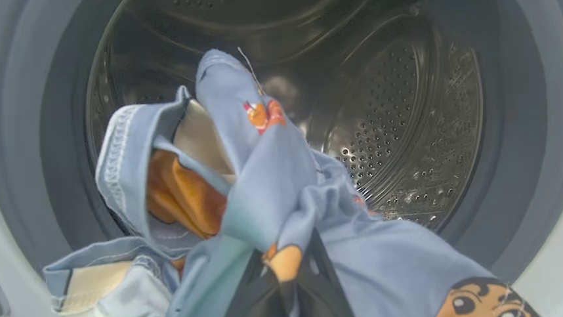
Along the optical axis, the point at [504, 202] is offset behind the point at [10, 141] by 2.4in.
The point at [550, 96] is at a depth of 6.3in.
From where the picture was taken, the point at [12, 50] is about 5.2in away.
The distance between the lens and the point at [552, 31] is 5.7in.
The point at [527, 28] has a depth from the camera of 5.8in.
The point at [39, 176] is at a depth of 6.2in.
